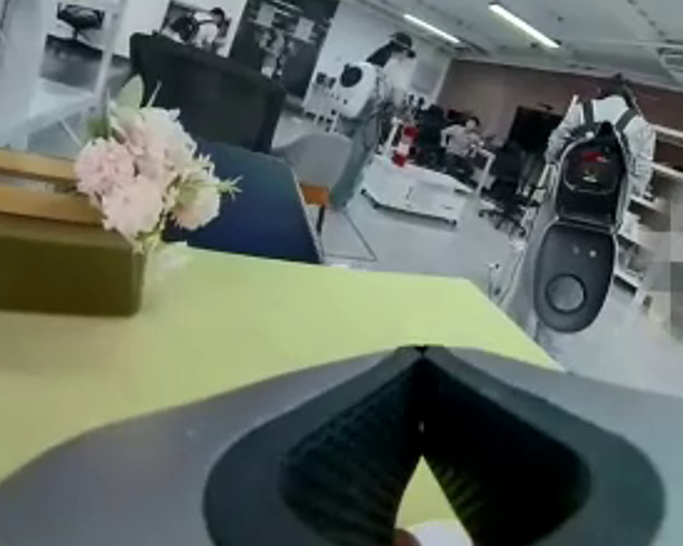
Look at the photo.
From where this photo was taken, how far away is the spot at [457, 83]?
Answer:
approx. 425 centimetres
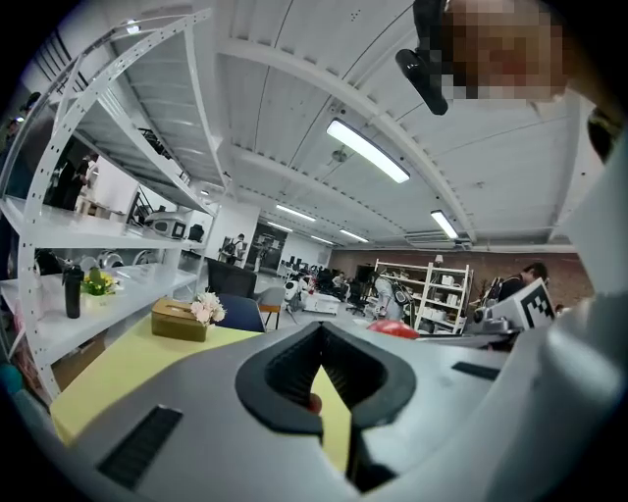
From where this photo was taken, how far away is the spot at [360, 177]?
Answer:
approx. 252 centimetres
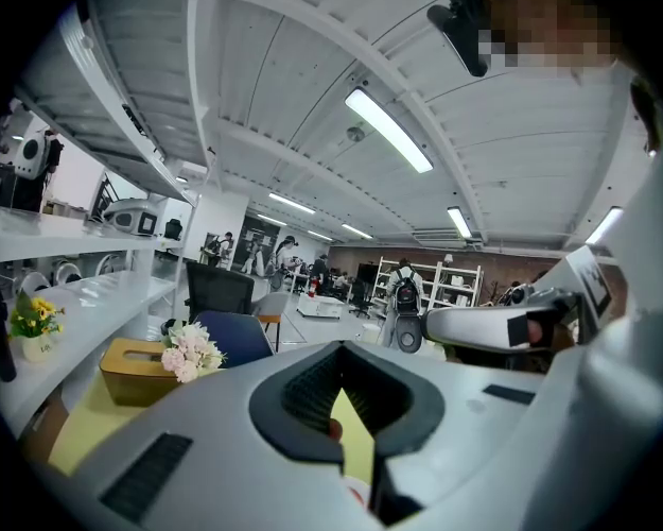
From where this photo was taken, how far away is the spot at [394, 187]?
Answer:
approx. 269 centimetres
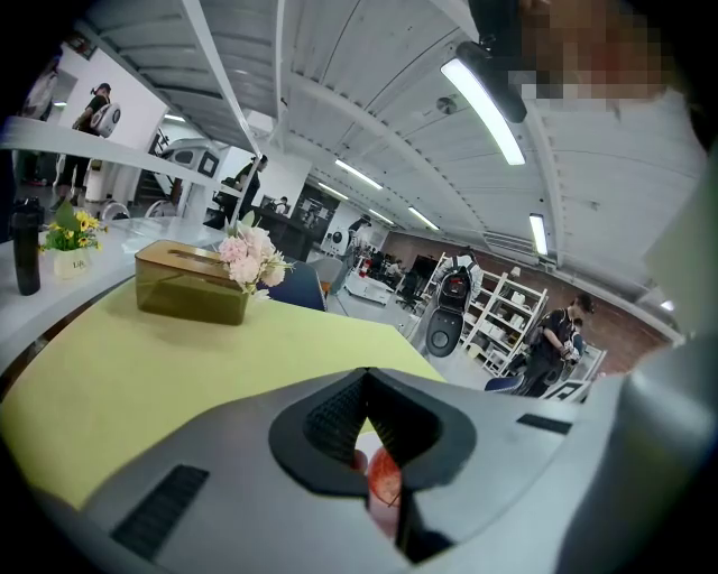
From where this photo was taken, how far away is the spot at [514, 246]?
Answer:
approx. 305 centimetres
